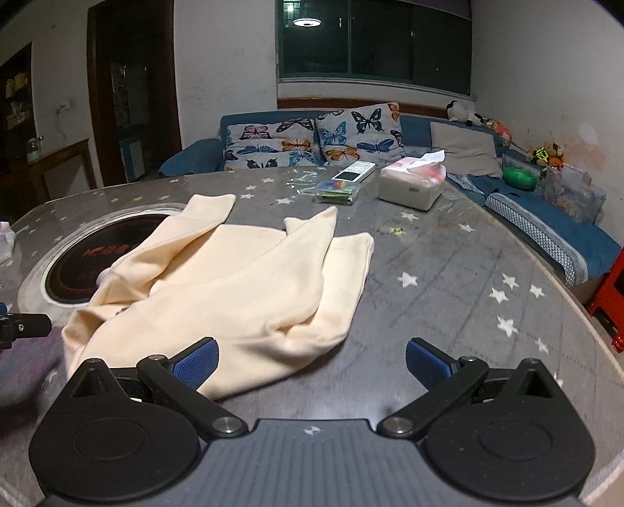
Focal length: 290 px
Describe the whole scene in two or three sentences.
A crumpled cream cloth lies on a grey table decorated with white stars, with a tissue pack and a few small items behind it. Beyond the table is a blue sofa with cushions and soft toys, below a dark window in a white-walled room. The black jaws of a gripper with blue pads reach in from the bottom of the view.
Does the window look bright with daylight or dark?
The window looks dark, with a ceiling light reflected in it.
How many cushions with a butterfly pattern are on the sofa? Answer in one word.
Two
Distance from the spot at (295,43) to the spot at (152,62)? Give it in m.
Just about 2.09 meters.
What's farther from the viewpoint: the cream garment seen at (233,284) or the table seen at (448,273)?
I think the table.
I'm trying to figure out if the spot at (242,96) or the spot at (239,364) is closer to the camera. Which?
The spot at (239,364) is nearer the lens.
